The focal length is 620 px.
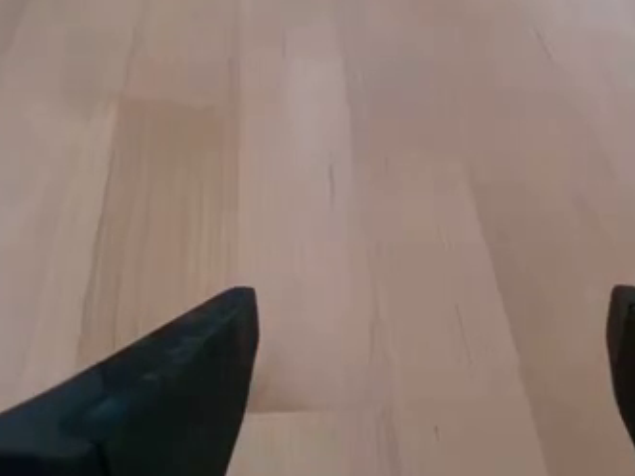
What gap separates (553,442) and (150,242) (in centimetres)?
15.3

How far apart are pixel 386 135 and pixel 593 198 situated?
0.321ft

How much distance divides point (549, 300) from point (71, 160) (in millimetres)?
190

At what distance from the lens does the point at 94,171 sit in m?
0.242

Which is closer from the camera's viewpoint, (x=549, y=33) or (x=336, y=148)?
(x=336, y=148)

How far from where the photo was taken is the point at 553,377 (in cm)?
21.5

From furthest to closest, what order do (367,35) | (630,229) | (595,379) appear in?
1. (367,35)
2. (630,229)
3. (595,379)

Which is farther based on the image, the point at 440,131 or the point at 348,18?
the point at 348,18

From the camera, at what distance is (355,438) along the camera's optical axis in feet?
0.634

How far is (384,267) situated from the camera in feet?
0.766

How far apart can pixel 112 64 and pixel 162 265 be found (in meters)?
0.110

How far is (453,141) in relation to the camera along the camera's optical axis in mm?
281

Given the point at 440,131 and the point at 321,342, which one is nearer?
the point at 321,342

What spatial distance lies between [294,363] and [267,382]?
11 mm

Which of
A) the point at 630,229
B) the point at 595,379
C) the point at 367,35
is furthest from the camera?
the point at 367,35

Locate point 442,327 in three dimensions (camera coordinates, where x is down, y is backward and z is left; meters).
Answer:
(0.032, -0.221, -0.045)

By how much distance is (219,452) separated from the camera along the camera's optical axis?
0.093 m

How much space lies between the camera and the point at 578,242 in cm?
25.5

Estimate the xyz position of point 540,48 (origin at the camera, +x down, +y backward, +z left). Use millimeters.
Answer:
(-106, -338, -125)

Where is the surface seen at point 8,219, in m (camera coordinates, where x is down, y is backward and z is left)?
(-0.007, -0.224, 0.106)

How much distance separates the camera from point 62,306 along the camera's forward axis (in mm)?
207

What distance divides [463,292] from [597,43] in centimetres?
21.1

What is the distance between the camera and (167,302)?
213mm
